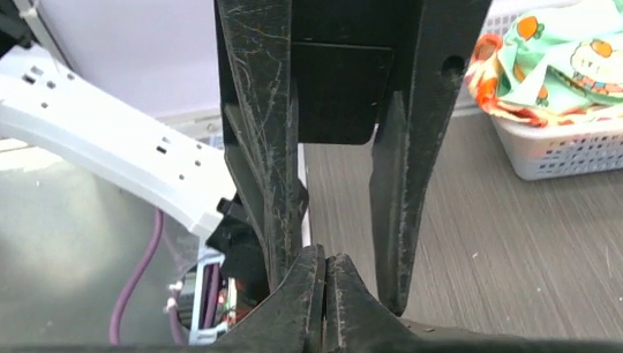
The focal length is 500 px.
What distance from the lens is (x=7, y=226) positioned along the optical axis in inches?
25.23

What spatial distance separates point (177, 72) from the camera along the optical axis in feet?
2.279

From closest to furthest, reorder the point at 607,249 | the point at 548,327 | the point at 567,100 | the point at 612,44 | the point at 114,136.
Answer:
the point at 114,136 → the point at 548,327 → the point at 607,249 → the point at 567,100 → the point at 612,44

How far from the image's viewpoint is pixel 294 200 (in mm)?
152

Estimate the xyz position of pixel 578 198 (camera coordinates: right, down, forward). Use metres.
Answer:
(0.294, 0.025, 0.533)

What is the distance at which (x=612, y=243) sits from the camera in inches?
19.23

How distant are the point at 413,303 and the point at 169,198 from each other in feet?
0.820

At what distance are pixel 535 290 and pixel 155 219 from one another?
0.434 m

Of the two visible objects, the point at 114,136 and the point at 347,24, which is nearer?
the point at 347,24

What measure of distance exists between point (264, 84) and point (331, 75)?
41mm

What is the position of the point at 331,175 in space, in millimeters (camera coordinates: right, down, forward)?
(26, 0, 622)

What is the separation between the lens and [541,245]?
0.501 metres

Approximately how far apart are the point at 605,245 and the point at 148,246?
494 millimetres

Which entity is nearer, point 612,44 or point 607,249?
point 607,249

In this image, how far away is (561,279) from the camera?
470 millimetres

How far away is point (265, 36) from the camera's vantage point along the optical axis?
0.456 feet

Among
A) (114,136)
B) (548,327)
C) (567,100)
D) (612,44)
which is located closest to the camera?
(114,136)

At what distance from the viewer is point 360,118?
0.639 ft

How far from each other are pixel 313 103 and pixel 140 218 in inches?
19.01

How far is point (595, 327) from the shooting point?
43.2 centimetres

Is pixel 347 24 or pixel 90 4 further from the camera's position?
pixel 90 4

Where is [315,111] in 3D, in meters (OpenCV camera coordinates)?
(0.002, -0.025, 0.191)

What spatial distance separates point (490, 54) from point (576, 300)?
0.265 metres
